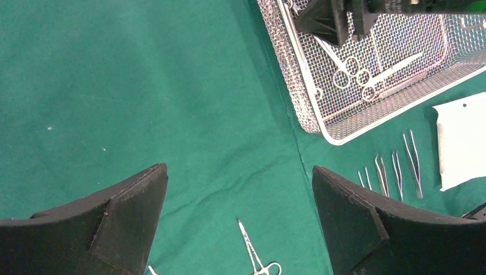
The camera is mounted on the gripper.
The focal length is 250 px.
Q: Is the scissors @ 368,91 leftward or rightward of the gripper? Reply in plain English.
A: Hmm, right.
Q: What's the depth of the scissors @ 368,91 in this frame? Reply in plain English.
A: Looks like 39.9 cm.
